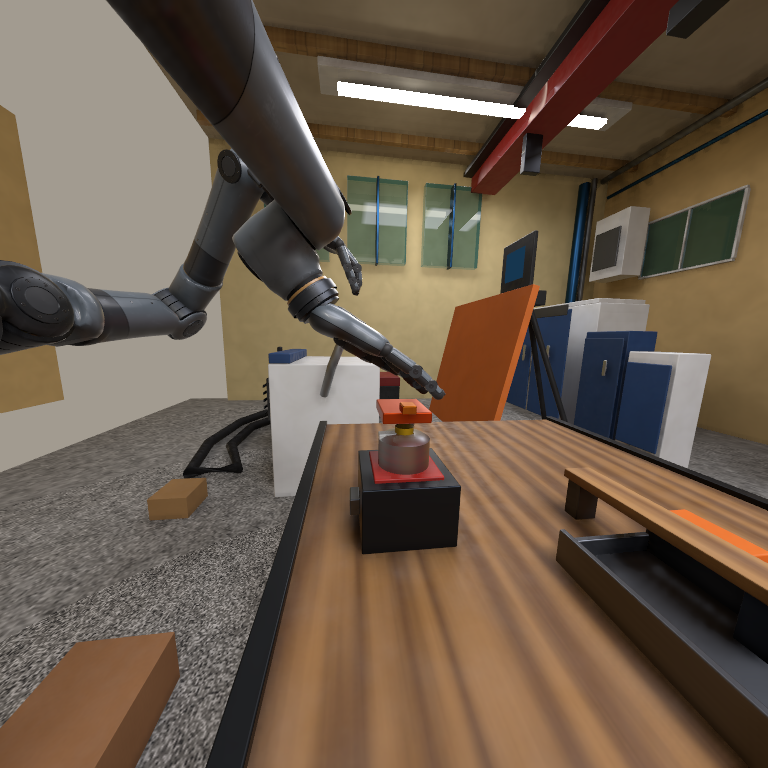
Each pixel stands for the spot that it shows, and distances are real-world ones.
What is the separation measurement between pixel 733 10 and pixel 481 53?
2164 mm

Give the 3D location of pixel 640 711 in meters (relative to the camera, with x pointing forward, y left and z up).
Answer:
(0.212, -0.197, -0.251)

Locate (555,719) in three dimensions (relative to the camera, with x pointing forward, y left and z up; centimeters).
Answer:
(20.6, -12.8, -25.1)

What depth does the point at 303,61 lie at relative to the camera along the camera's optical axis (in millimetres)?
3021

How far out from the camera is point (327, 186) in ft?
0.844

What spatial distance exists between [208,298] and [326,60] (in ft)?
12.702

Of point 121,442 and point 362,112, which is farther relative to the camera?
point 362,112

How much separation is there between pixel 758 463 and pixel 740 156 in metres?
3.720

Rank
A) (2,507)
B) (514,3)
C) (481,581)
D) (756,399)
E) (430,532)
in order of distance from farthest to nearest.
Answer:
(756,399), (514,3), (2,507), (430,532), (481,581)

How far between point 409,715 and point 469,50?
4.655 m

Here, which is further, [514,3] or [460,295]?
[460,295]

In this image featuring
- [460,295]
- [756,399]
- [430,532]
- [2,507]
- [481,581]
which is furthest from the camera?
[460,295]

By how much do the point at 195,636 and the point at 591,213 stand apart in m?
7.180

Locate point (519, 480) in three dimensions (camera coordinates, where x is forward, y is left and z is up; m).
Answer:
(0.560, -0.274, -0.195)

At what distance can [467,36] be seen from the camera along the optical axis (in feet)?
8.994

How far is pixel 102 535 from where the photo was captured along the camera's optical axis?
61.58 inches

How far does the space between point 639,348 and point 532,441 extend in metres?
2.966

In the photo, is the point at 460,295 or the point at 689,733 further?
the point at 460,295

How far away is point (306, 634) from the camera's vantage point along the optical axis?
262mm

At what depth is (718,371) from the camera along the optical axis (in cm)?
361.0

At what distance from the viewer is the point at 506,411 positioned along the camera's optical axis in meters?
4.482

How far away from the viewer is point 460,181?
478.9cm

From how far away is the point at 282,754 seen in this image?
7.35 inches
